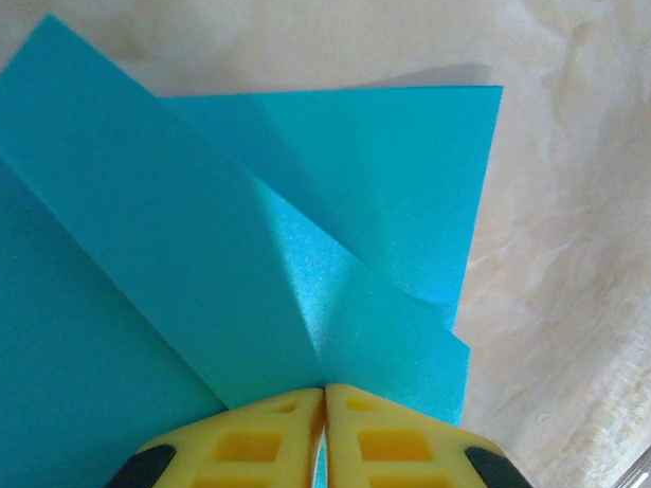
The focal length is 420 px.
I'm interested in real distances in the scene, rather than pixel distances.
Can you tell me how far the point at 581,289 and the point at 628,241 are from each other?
0.034 m

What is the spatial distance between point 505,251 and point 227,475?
0.302 feet

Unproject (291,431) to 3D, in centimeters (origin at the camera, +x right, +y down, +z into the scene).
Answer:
(-0.6, 3.1, 6.8)

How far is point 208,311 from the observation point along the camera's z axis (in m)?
0.067

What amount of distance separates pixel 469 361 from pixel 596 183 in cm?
7.0

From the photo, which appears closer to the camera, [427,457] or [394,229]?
[427,457]

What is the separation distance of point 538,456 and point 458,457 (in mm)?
204

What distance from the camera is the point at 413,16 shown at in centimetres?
6.9

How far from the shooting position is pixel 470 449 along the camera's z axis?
63 mm

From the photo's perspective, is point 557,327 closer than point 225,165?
No

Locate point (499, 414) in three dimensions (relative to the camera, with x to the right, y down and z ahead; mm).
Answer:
(68, 66, 162)

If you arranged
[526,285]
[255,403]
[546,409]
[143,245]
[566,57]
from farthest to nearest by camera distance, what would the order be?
[546,409]
[526,285]
[566,57]
[255,403]
[143,245]

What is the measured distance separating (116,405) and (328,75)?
6.2 centimetres

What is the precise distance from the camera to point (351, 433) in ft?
0.222

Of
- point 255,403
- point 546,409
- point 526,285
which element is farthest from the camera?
point 546,409

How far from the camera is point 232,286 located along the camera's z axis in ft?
0.222

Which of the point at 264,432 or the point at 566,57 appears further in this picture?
the point at 566,57

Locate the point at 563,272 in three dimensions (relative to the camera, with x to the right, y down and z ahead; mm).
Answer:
(83, 10, 146)

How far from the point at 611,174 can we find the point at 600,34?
52mm

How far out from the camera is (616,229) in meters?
0.161

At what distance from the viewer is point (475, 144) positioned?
0.088 metres

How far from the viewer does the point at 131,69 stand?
0.158 ft

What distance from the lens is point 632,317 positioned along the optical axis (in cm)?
22.4
